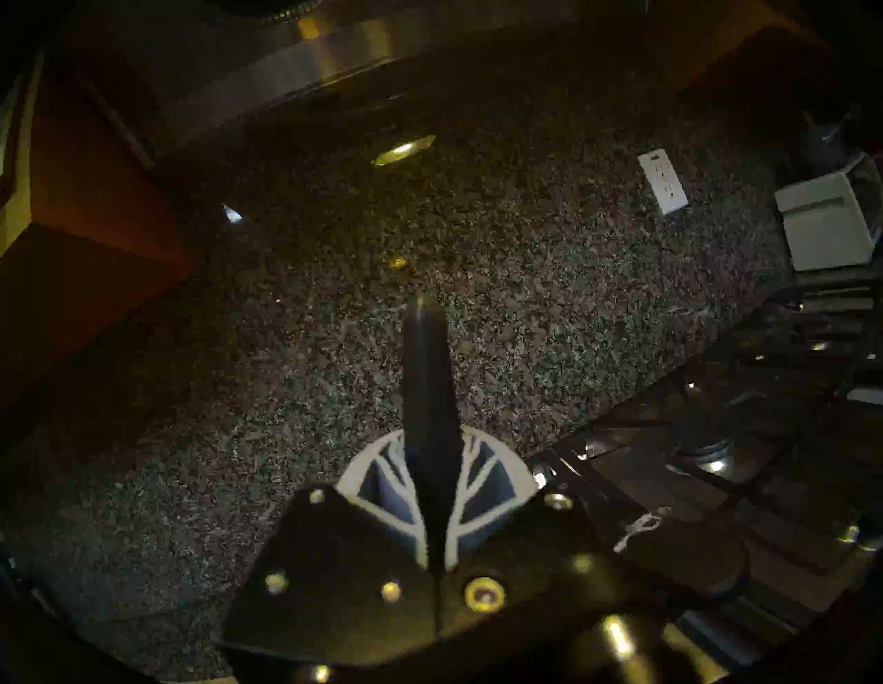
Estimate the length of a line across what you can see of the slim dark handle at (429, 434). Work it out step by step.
Actual span ≈ 1.7 cm
Opposite edges: (404, 436), (460, 432)
Span in the image = √((460 − 404)² + (436 − 432)²) = 56 px
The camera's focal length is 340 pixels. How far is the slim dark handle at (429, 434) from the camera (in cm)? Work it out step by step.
Distance = focal length × actual span ÷ span in the image = 340 × 1.7 ÷ 56 = 10.3 cm
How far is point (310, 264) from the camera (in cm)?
46.4
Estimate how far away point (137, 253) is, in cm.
31.6
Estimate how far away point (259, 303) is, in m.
0.455
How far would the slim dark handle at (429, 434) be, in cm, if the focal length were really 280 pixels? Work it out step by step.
Distance = focal length × actual span ÷ span in the image = 280 × 1.7 ÷ 56 = 8.5 cm
